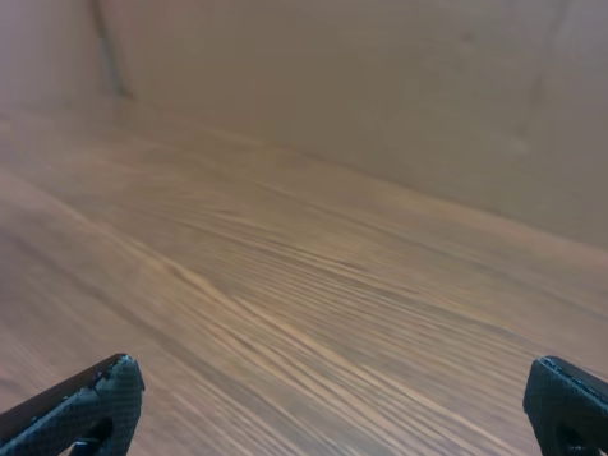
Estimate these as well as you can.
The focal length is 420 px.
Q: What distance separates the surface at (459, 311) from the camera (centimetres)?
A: roughly 39.7 cm
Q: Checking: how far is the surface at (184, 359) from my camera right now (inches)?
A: roughly 12.9 in
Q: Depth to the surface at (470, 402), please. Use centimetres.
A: roughly 30.4 cm
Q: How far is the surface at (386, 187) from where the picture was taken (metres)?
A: roughly 0.648 m
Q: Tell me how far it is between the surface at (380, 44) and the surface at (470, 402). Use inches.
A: roughly 19.5 in
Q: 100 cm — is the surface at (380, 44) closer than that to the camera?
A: yes
